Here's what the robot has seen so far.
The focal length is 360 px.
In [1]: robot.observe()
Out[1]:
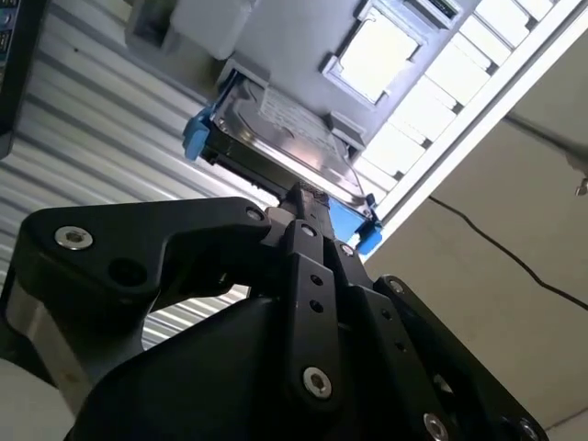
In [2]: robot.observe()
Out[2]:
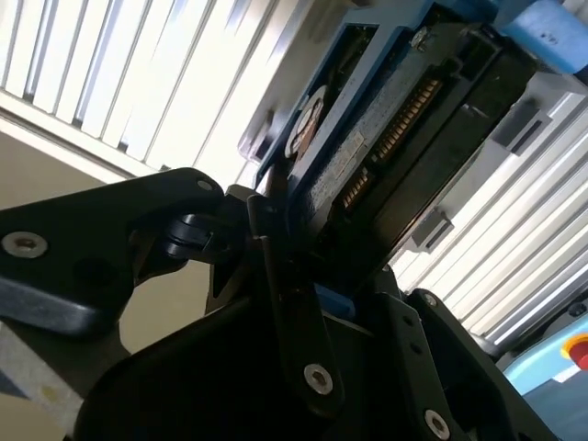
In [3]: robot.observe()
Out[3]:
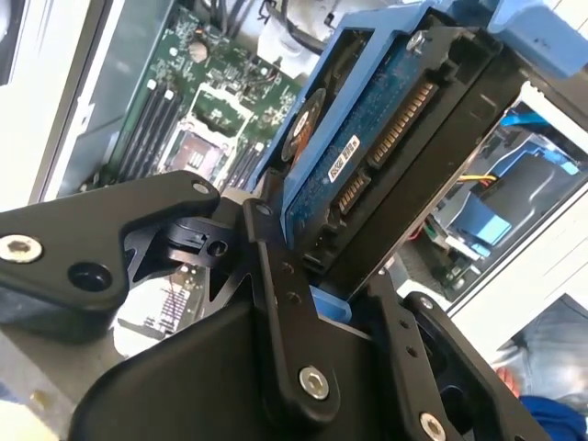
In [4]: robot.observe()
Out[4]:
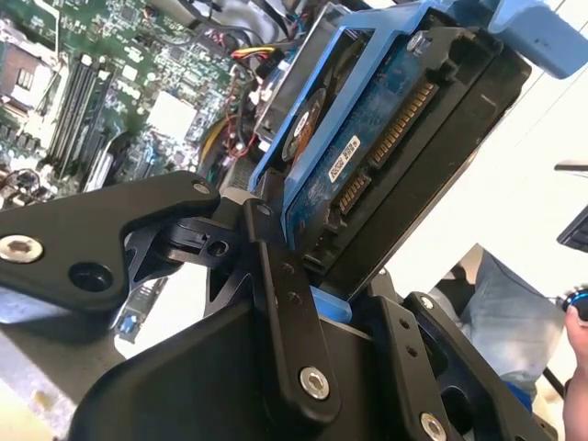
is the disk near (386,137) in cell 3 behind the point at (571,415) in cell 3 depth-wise No.
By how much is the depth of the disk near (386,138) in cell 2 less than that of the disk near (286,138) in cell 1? 0.109 metres.
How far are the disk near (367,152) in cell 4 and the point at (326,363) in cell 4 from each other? 0.057 metres.
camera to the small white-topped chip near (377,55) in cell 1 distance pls 0.278 metres.
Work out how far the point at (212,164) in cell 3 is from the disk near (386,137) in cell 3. 0.388 metres.
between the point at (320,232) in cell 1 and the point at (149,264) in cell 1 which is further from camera The point at (320,232) in cell 1.
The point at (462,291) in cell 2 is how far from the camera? 0.393 metres.
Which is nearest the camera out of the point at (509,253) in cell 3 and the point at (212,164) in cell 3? The point at (509,253) in cell 3.
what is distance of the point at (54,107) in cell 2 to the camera 0.299 metres.
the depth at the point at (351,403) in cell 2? 0.071 metres.
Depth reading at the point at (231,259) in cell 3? 0.107 metres.
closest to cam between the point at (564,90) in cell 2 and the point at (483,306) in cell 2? The point at (564,90) in cell 2.
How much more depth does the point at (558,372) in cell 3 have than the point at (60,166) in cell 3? 0.636 metres.
